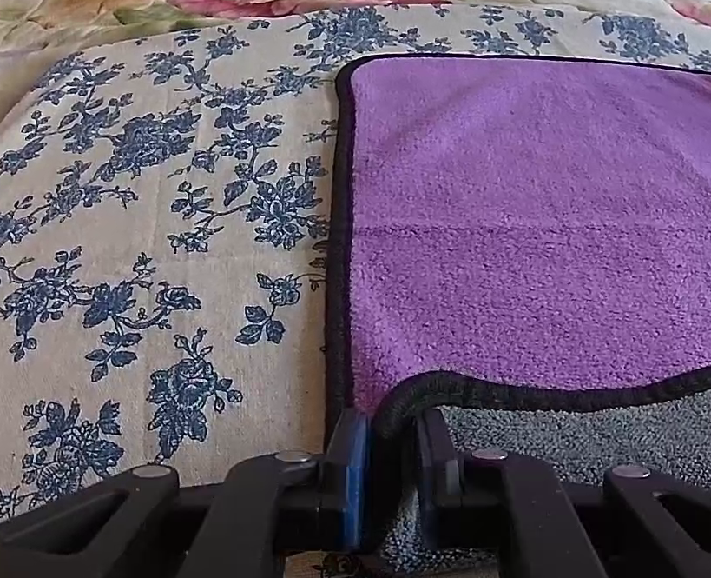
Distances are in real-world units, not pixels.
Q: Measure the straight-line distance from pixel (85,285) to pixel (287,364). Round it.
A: Around 4 inches
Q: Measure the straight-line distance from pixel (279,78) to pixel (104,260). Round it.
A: Around 7 inches
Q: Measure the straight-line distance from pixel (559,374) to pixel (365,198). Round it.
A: Around 4 inches
